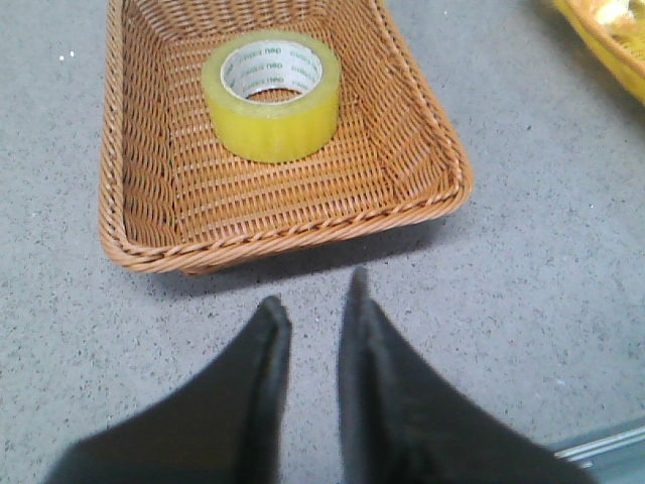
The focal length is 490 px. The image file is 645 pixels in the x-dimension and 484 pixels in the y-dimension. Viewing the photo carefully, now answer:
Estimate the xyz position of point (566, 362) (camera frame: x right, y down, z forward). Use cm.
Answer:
(15.7, 9.2, 32.1)

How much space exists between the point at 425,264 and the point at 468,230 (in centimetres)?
4.7

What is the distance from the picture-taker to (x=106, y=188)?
323 millimetres

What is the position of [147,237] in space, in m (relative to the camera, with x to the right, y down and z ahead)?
(-0.117, 0.012, 0.329)

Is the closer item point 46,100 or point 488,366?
point 488,366

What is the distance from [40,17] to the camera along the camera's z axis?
564 mm

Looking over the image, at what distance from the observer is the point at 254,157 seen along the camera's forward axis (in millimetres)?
403

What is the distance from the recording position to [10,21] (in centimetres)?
56.0

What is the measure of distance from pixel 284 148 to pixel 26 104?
27.0 centimetres

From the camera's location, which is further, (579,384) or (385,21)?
(385,21)

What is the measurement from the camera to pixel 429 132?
0.362m

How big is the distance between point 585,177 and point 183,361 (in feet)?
1.128

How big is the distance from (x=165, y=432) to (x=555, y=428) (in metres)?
0.298

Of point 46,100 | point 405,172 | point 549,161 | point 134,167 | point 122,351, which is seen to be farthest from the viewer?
point 46,100

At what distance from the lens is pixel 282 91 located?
46.0 cm

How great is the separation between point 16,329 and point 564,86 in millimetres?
505

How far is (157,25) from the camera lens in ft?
1.645

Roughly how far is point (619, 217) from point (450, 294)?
0.155 meters

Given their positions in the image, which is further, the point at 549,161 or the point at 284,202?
the point at 549,161

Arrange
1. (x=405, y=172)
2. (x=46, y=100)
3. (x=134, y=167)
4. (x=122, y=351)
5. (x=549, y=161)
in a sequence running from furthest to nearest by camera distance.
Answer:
(x=46, y=100)
(x=549, y=161)
(x=405, y=172)
(x=134, y=167)
(x=122, y=351)

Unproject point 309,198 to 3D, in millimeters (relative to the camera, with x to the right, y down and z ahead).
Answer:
(-11, -17, 388)

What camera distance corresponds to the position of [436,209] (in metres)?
0.313

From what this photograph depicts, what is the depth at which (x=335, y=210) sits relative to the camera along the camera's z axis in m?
0.379
